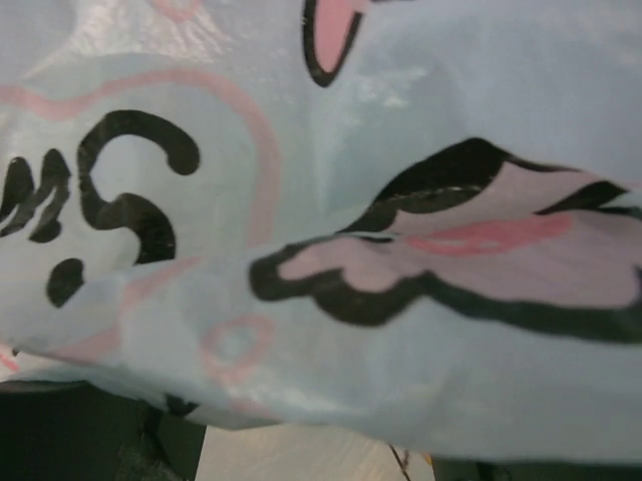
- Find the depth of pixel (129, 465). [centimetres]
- Around 7.4 centimetres
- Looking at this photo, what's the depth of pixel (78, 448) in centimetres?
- Around 6.1 centimetres
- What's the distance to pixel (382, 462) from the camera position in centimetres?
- Around 23.9 centimetres
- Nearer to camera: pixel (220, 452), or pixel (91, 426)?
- Pixel (91, 426)
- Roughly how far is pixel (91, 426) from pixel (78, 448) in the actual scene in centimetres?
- Around 0.3 centimetres
